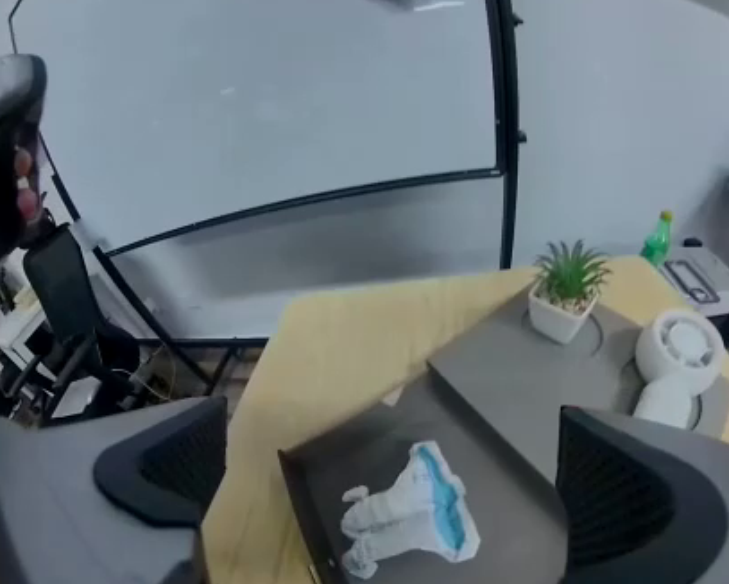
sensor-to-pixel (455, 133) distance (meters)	0.411
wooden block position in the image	Wooden block not found
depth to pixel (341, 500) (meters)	0.197
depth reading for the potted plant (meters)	0.195
